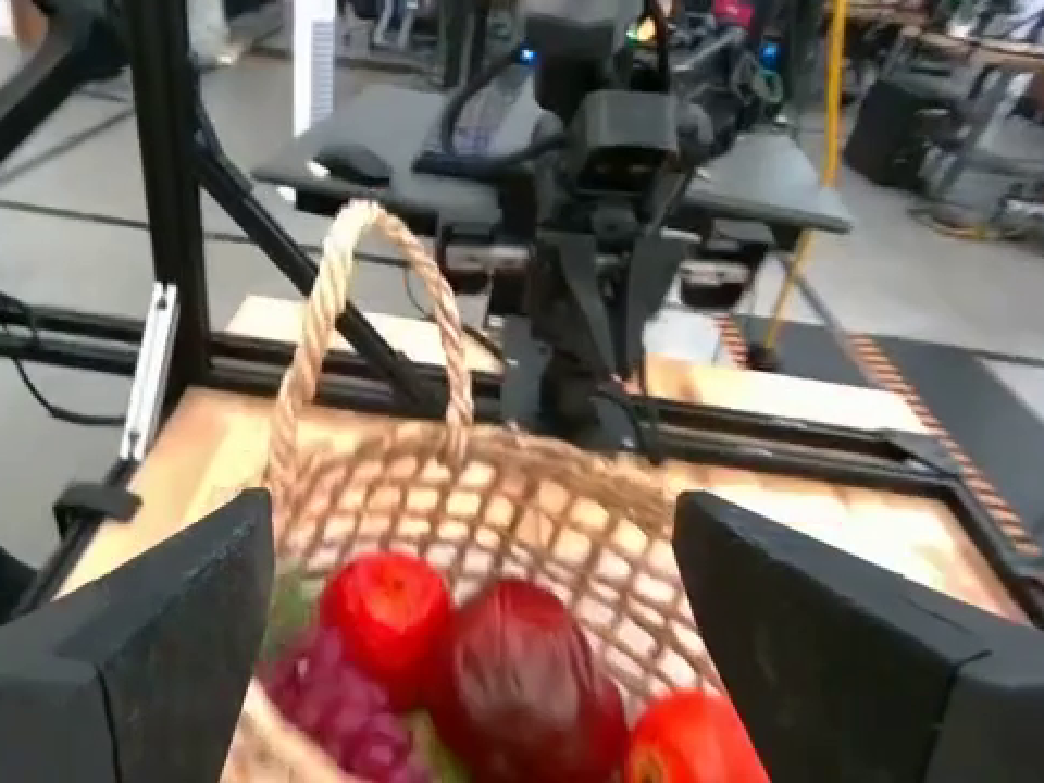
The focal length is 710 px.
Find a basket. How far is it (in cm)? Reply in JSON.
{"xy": [483, 499], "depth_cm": 39.7}
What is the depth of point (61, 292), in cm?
240.1
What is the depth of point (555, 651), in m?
0.33
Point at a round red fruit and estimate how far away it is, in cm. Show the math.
Position in the image: (388, 605)
Edge pixels: (346, 565), (430, 653)
Span in pixels = sqrt((430 - 346)^2 + (653 - 565)^2) = 122 px
Actual span ≈ 6.0 cm
Depth = focal length * actual span / span in pixels = 710 * 6.0 / 122 = 34.9 cm
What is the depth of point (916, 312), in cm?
303.1
